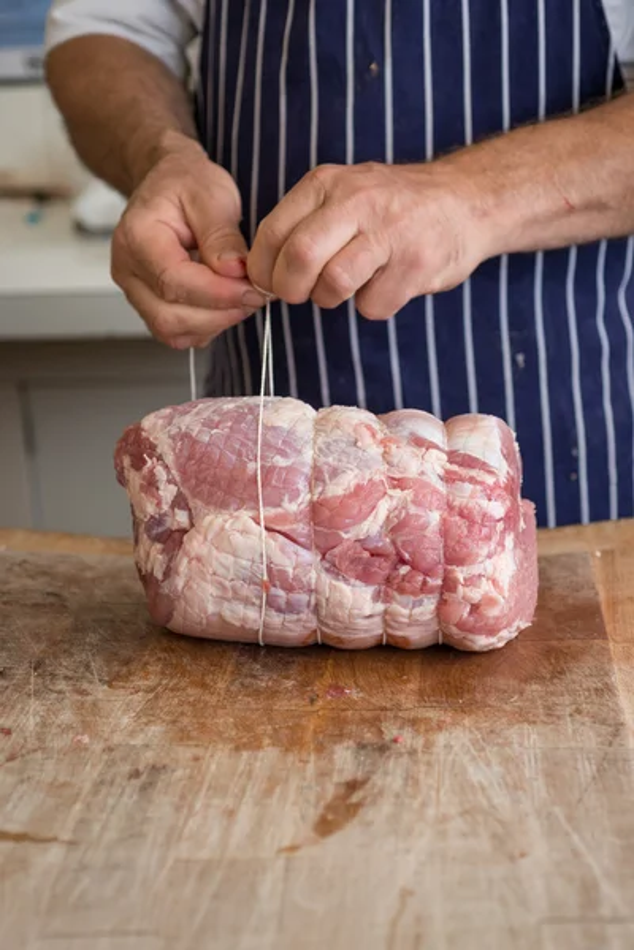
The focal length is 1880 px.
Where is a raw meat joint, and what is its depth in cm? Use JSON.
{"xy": [332, 524], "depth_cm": 105.5}
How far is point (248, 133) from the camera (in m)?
1.275
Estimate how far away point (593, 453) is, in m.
1.265
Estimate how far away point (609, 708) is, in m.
1.014
